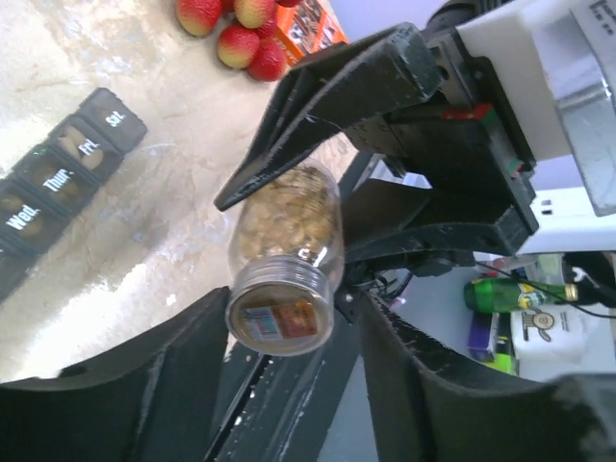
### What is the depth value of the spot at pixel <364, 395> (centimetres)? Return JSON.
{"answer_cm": 44.4}

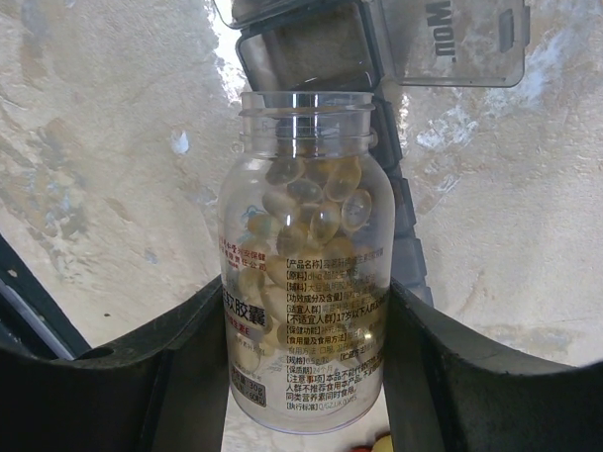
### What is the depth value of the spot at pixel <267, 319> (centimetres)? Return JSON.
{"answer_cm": 10.1}

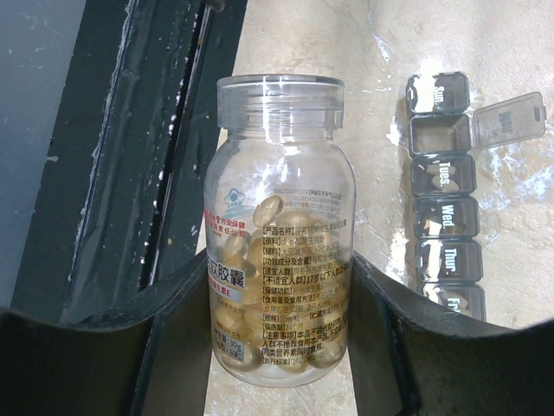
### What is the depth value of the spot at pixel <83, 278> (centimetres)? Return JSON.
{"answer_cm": 28.0}

